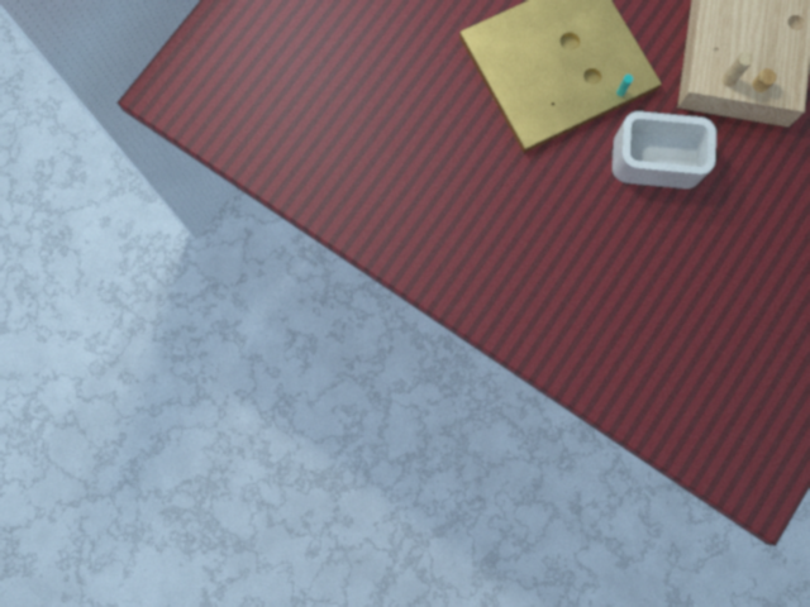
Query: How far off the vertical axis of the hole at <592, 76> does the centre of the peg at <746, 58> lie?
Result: about 15.6 cm
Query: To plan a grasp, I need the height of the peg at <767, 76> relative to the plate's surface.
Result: about 2.2 cm
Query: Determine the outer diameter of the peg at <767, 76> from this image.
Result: about 2.0 cm
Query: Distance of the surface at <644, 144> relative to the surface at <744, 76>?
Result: about 13.9 cm
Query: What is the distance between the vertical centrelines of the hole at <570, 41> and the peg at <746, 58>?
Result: about 19.3 cm
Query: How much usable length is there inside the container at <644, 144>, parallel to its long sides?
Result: about 9.0 cm
